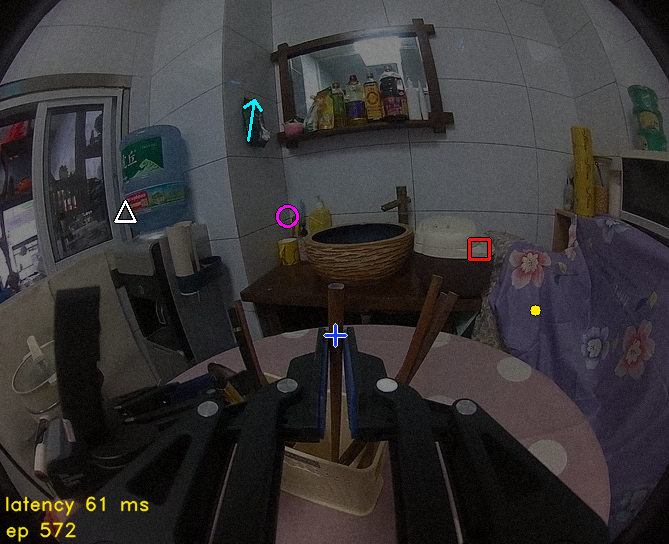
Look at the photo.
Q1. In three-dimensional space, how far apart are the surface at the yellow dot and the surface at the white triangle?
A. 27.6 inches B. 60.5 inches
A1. B.

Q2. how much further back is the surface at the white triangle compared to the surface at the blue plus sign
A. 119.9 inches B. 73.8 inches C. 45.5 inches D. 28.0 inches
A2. D.

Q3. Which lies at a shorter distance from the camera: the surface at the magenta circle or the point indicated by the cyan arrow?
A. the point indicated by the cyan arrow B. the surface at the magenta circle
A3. A.

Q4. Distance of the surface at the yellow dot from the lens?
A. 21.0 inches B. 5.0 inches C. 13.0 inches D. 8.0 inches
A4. A.

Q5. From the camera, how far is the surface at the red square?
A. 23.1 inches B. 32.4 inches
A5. A.

